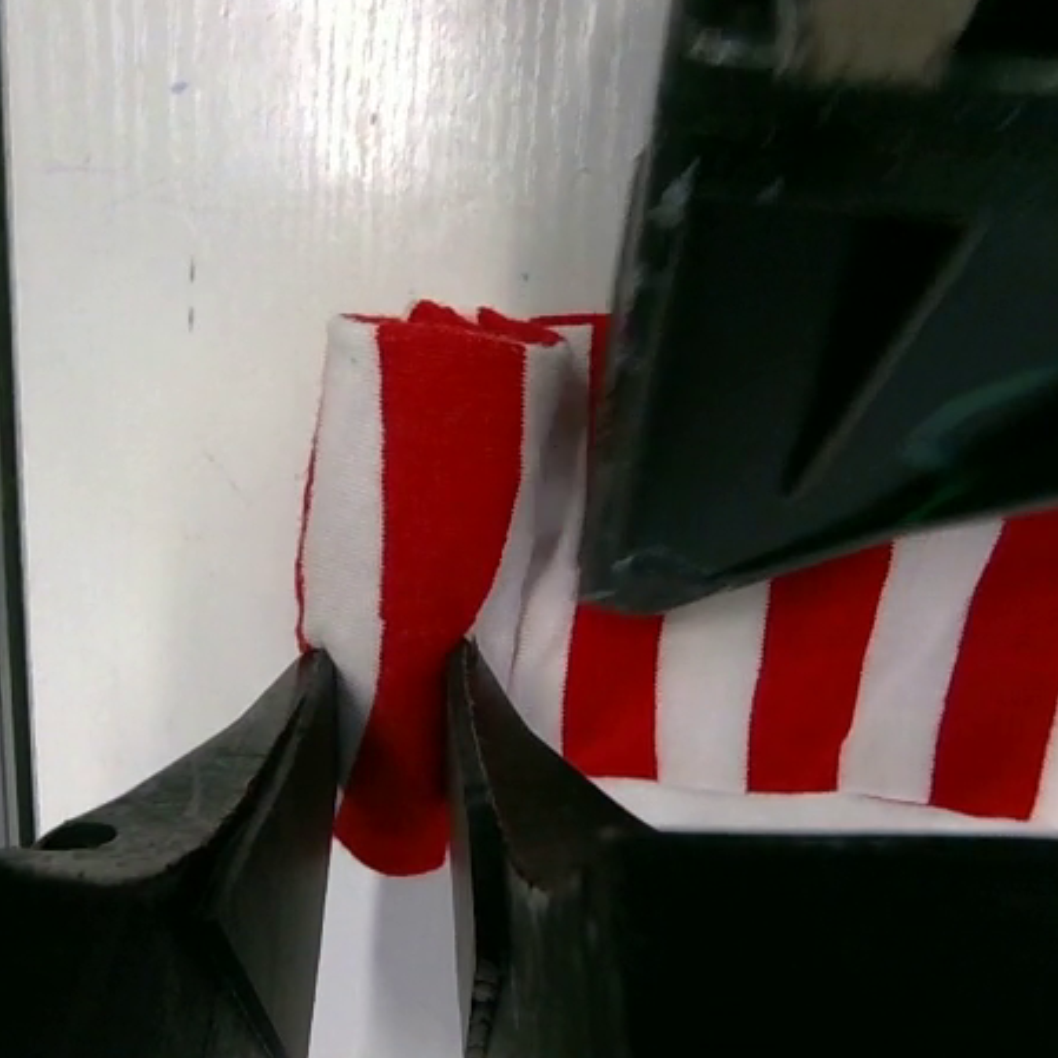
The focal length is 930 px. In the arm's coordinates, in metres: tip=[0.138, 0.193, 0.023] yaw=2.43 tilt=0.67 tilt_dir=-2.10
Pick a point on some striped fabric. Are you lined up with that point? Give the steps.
Striped fabric: at (969, 670)
Going straight down, the gripper lands at: (393, 668)
Offset right in the picture ~ 0.094 m
Offset up in the picture ~ -0.001 m
Picture right, in the arm's axes = (cos(yaw), sin(yaw)) = (cos(2.43), sin(2.43)) = (-0.757, 0.653)
Picture up, in the arm's axes = (-sin(yaw), cos(yaw)) = (-0.653, -0.757)
Move = offset right * picture right + offset up * picture up = 0.094 * (-0.757, 0.653) + (-0.001) * (-0.653, -0.757) = (-0.071, 0.062) m
New position = tip + move = (0.138, 0.193) + (-0.071, 0.062) = (0.067, 0.255) m
Distance to move = sqrt((-0.071)**2 + 0.062**2) = 0.094 m
Lined up (within 0.02 m)? 0.094 >= 0.02, so no
